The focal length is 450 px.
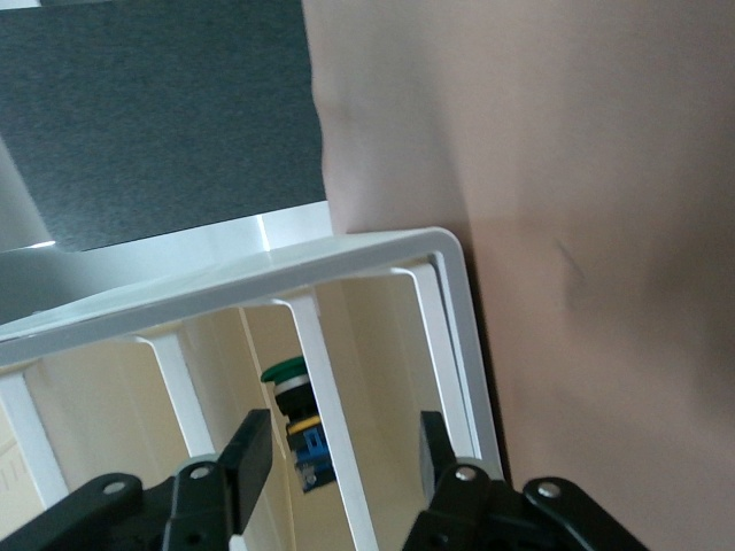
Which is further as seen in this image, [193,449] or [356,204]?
[356,204]

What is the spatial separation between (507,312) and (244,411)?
17.4cm

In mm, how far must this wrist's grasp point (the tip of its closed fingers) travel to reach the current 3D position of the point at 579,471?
103

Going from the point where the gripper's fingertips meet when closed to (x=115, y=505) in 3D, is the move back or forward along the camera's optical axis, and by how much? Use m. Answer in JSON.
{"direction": "back", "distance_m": 0.063}

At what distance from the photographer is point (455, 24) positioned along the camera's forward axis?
0.652 feet

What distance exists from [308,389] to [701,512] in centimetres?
19.7

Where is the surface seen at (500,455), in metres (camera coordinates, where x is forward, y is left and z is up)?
(0.265, -0.077, -0.105)

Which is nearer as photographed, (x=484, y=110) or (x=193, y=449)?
(x=484, y=110)

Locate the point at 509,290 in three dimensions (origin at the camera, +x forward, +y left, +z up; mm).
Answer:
(209, -65, -5)

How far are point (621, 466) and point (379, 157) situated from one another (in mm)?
270

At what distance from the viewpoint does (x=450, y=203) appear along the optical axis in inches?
9.81

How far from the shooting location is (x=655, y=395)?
0.137 meters

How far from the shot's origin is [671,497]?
141mm

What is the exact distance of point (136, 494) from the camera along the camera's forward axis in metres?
0.108

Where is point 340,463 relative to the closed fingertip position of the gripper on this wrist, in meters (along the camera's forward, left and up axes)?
(0.069, 0.006, -0.034)

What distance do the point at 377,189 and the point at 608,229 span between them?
0.856 ft

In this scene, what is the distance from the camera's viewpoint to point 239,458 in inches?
4.96

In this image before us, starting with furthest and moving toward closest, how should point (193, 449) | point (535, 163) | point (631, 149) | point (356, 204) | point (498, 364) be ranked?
point (356, 204) > point (498, 364) > point (193, 449) > point (535, 163) > point (631, 149)

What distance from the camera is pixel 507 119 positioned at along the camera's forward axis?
0.178 metres

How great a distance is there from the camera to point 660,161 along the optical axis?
0.116 m

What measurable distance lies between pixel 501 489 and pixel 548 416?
0.320 ft

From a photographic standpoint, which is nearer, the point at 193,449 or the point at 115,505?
the point at 115,505

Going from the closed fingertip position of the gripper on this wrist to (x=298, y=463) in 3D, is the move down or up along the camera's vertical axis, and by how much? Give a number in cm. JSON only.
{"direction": "down", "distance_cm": 4.6}

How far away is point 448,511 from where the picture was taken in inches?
3.76

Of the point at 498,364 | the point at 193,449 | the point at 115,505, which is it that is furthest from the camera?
the point at 498,364

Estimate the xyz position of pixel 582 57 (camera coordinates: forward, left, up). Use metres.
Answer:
(0.133, -0.064, 0.067)

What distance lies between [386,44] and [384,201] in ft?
0.403
